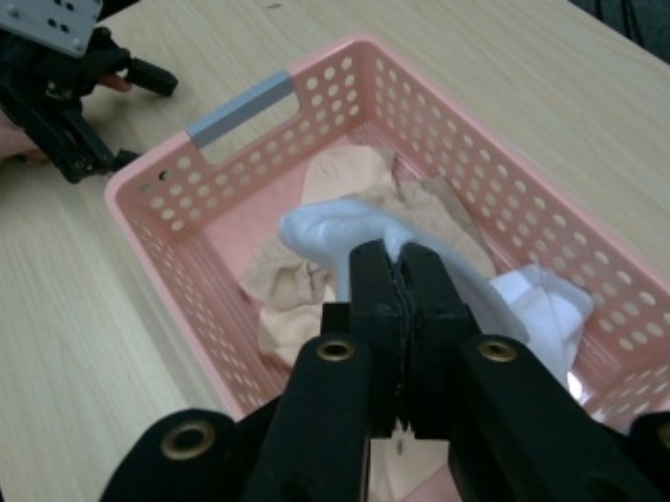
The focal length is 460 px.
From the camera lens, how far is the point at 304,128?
0.349m

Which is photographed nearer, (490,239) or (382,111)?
(490,239)

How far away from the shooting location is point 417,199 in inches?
12.71

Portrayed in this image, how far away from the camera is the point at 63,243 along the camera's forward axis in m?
0.371

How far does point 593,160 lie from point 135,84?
416 mm

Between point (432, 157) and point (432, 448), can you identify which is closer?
point (432, 448)

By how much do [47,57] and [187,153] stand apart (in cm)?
12.6

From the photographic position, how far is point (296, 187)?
36.6 centimetres

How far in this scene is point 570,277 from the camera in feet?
0.898

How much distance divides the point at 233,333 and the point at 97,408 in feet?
0.340

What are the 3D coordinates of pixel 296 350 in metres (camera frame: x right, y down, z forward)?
(-0.025, 0.065, 0.297)

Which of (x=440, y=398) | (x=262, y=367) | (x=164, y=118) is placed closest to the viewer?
(x=440, y=398)

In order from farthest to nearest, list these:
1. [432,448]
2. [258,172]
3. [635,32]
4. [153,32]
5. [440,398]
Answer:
[635,32], [153,32], [258,172], [432,448], [440,398]

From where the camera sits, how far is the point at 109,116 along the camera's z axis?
0.430m

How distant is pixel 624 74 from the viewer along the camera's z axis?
1.245ft

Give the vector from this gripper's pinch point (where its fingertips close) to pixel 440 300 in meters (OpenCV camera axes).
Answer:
(0.006, 0.002, -0.032)

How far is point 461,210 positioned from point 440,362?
0.854 ft

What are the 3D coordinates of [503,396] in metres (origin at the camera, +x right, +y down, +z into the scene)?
(0.023, 0.020, 0.060)

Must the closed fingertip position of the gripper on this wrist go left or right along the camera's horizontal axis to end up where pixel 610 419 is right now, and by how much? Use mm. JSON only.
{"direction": "right", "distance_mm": 130}

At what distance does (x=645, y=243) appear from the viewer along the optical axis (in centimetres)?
31.5

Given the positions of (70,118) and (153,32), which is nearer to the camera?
(70,118)

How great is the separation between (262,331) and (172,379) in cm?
7.0

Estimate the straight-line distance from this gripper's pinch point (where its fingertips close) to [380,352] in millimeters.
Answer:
35

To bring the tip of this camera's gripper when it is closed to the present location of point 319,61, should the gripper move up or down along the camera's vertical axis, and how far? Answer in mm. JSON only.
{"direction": "up", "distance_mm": 137}

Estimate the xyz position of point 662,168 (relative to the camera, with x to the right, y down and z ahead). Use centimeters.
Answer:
(25.2, -6.3, 33.8)

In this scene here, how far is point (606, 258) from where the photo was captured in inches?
9.50

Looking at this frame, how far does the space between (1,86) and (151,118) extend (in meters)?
0.123
